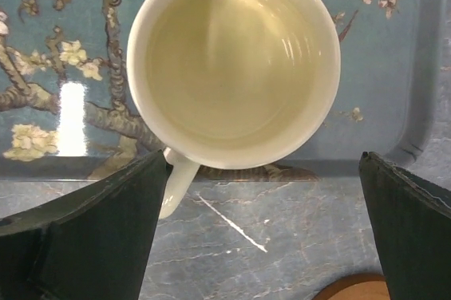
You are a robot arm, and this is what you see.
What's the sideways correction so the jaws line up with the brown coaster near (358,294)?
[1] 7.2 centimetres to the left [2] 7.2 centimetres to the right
[2] 7.2 centimetres to the right
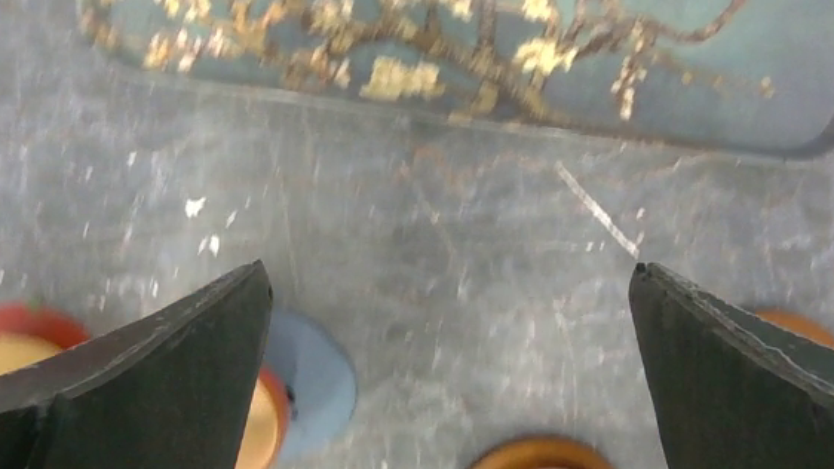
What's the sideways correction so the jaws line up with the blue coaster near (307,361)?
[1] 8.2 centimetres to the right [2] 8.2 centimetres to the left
[2] 8.2 centimetres to the left
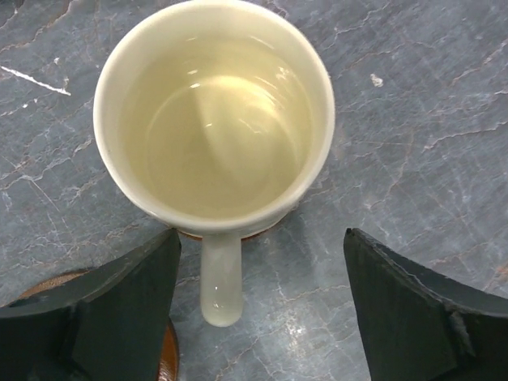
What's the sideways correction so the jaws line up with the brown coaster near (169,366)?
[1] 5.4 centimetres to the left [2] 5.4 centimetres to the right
[1] 5.4 centimetres to the left
